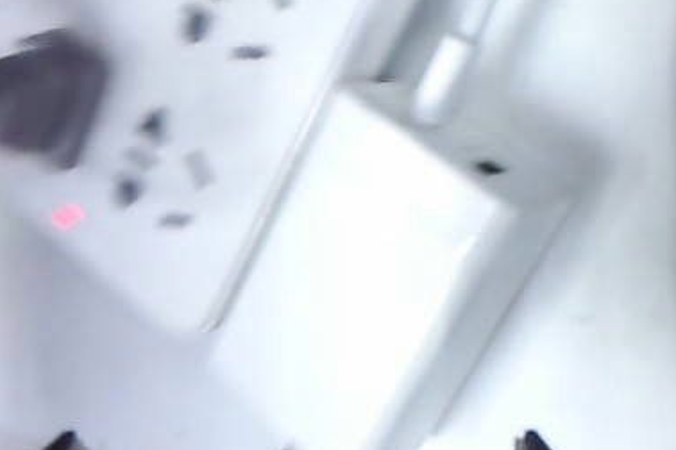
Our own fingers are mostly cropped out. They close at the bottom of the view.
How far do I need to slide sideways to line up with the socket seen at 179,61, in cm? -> 3.5 centimetres to the left to line up with the socket seen at 179,61.
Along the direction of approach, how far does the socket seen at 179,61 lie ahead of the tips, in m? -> 0.092 metres.
